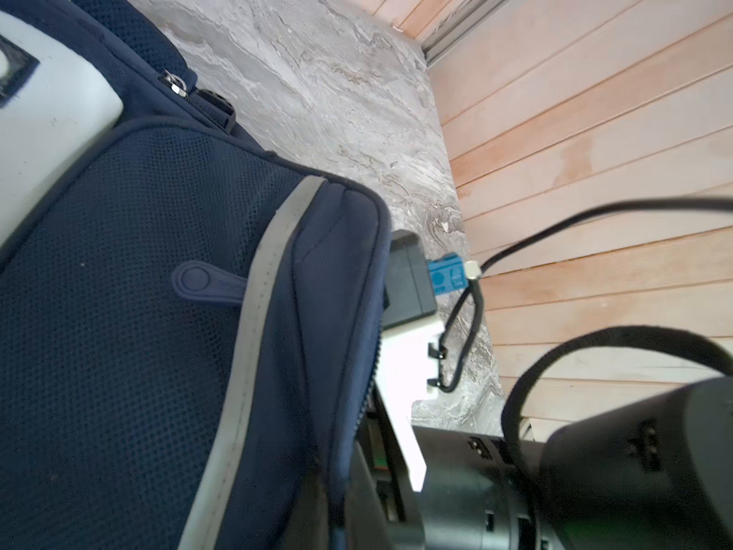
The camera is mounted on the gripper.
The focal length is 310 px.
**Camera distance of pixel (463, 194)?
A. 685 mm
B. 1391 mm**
A. 685 mm

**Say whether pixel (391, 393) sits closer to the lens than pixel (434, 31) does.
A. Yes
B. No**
A. Yes

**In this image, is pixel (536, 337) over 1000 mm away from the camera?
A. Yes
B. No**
B. No

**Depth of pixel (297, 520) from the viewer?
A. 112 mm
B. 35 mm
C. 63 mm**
C. 63 mm

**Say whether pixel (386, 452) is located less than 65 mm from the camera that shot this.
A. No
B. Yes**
A. No

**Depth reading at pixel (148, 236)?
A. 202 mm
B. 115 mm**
B. 115 mm

